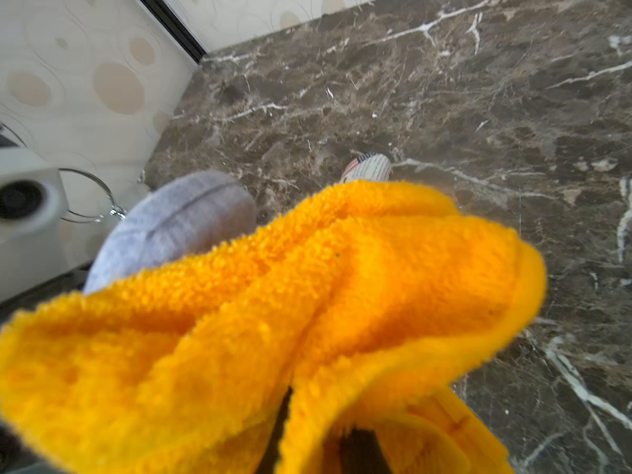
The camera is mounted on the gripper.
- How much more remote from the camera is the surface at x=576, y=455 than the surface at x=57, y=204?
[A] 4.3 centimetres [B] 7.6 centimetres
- [A] 4.3 centimetres
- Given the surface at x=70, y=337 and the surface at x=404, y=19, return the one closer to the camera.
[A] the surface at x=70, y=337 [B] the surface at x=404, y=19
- [A] the surface at x=70, y=337
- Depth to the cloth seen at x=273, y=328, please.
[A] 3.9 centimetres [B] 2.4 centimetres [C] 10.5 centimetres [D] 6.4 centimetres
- [D] 6.4 centimetres
